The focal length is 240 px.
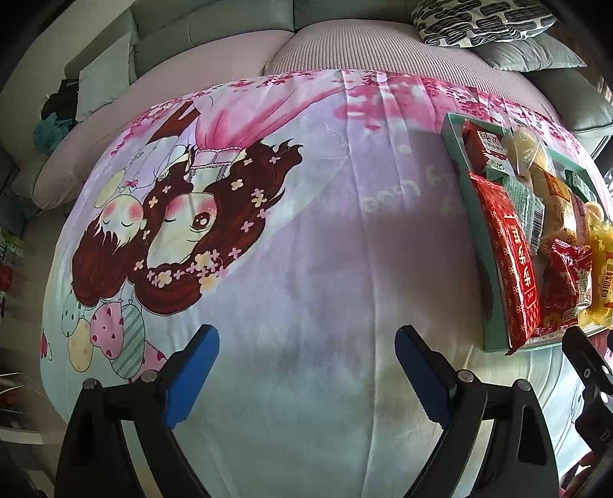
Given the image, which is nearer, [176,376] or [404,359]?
[176,376]

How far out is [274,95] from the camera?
0.842ft

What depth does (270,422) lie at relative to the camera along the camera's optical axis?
0.13m

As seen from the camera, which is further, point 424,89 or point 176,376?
point 424,89

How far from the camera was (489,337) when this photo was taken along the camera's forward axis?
11.9cm

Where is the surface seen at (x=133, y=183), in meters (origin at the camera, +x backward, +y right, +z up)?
(-0.223, -0.214, 0.100)

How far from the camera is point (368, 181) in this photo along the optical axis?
0.599 ft

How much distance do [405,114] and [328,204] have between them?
6.35 inches

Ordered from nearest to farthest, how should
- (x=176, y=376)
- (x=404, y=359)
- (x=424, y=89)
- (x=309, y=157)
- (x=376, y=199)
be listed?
(x=176, y=376) → (x=404, y=359) → (x=376, y=199) → (x=309, y=157) → (x=424, y=89)

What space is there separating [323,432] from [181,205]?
229mm

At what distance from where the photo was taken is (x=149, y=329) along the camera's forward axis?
0.16 metres

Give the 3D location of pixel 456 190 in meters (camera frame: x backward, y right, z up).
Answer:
(-0.170, 0.134, 0.065)

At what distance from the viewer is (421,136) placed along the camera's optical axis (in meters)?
0.20

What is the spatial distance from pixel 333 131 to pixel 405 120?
0.09 metres

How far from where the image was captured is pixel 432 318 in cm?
13.8

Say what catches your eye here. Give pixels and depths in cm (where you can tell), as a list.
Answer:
- tray (475, 229): 14.6 cm
- cloth (267, 229): 18.0 cm
- flat red packet (513, 261)

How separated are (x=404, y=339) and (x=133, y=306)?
218 mm

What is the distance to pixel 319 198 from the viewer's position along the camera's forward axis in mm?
183
